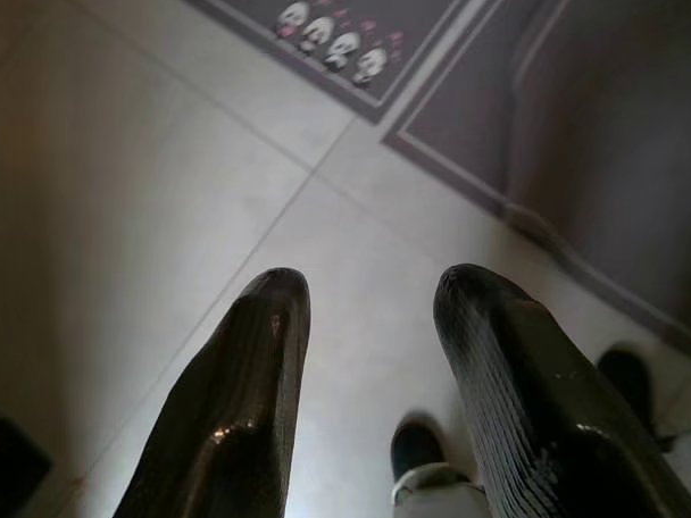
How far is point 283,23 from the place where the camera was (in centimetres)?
72.8

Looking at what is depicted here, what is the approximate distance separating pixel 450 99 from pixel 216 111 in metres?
0.381

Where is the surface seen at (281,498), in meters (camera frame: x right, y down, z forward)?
(-0.010, 0.037, 0.071)

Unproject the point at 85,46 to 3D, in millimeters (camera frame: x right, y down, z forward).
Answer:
(-485, -398, 836)

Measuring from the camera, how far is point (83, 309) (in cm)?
78.8

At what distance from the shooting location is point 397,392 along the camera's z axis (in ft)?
2.076

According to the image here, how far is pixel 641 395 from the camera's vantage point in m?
0.593

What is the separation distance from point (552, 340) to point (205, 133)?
77.4 cm

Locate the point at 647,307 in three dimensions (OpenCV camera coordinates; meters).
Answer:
(0.402, 0.064, 0.607)

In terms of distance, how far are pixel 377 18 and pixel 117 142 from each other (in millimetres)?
504

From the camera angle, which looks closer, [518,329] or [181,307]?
[518,329]

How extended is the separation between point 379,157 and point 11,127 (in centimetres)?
69.7

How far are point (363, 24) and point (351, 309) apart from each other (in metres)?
0.440

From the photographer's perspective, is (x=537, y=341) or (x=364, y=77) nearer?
(x=537, y=341)

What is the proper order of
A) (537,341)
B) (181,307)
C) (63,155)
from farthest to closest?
1. (63,155)
2. (181,307)
3. (537,341)

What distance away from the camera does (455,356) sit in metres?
0.094

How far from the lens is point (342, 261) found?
2.179 feet

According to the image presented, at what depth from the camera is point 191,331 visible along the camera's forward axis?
70.1cm

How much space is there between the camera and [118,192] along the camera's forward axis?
80.6cm

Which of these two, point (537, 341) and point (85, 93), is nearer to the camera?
point (537, 341)

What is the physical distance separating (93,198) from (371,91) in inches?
20.91

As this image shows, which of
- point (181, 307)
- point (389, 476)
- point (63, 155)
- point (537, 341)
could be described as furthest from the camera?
point (63, 155)

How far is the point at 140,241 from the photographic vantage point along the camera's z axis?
30.69 inches
